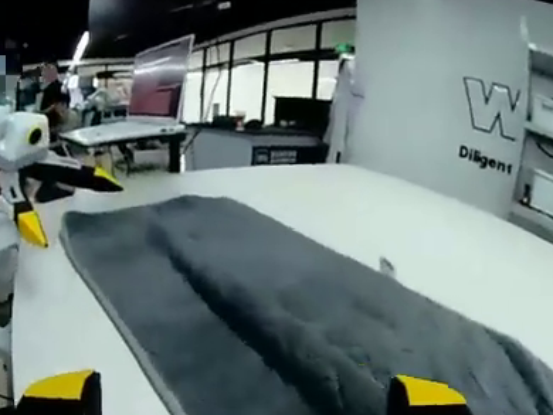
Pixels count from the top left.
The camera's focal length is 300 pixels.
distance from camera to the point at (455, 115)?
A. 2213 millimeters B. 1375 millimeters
A. 2213 millimeters
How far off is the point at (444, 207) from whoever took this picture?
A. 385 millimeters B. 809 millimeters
B. 809 millimeters
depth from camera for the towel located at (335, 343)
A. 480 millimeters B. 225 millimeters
B. 225 millimeters
